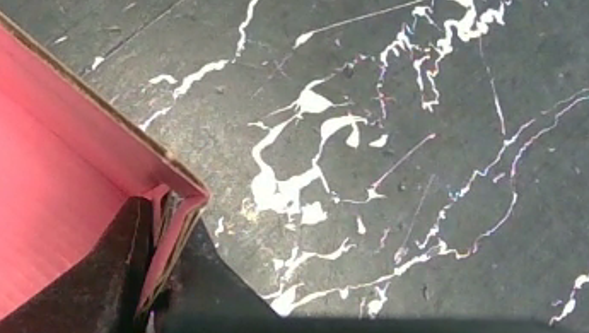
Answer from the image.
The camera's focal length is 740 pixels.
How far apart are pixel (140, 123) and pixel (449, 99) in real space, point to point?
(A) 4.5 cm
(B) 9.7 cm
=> (B)
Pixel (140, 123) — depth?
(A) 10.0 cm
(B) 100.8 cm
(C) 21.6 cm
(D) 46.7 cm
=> (C)
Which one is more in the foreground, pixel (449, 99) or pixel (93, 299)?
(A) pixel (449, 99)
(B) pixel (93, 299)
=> (B)
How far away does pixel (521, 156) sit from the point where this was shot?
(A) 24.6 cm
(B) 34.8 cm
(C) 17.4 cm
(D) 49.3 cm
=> (A)
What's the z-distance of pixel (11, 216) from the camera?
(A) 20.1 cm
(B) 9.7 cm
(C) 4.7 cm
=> (A)
